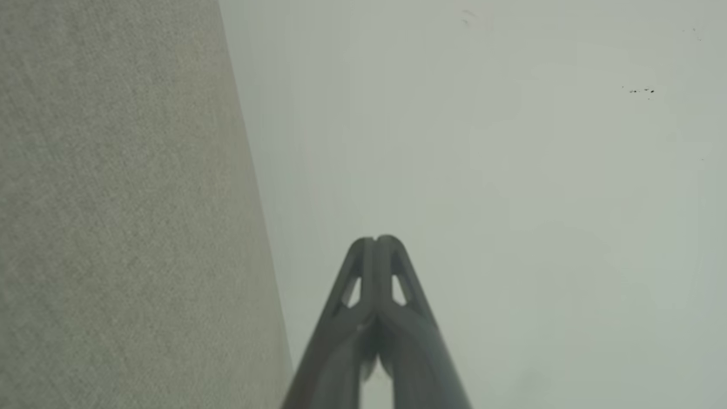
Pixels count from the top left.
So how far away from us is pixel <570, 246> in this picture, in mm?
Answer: Estimated at 730 mm.
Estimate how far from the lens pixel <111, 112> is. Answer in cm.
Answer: Roughly 21.5 cm from the viewpoint.
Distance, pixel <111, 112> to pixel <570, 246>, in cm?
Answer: I'd say 72.0 cm.
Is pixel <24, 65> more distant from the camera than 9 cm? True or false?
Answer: true
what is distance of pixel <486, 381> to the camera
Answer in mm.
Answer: It's about 929 mm away.
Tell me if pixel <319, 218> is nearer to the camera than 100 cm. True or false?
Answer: true
